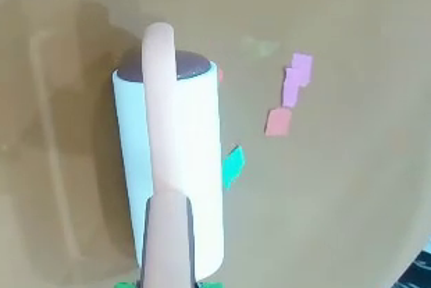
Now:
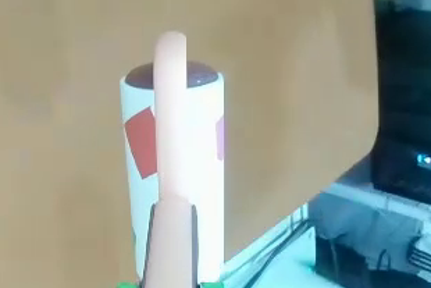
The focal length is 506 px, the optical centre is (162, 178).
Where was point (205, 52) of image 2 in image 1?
[401, 143]
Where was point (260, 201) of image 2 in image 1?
[395, 262]
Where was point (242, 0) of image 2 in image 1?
[424, 96]
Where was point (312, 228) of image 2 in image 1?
hidden
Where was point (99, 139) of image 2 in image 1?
[339, 224]
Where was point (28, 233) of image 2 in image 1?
out of view
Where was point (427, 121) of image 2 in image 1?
out of view
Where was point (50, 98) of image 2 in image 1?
[325, 191]
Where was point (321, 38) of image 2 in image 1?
out of view
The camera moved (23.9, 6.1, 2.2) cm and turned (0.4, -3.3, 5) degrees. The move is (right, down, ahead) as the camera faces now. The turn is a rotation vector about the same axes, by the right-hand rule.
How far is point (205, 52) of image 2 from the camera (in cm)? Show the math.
Match in image 1: (401, 143)
Lens distortion: too large to triangulate
Depth ~ 46.1 cm
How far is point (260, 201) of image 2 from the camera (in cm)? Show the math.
Match in image 1: (395, 262)
Lens distortion: too large to triangulate
Depth ~ 57.1 cm
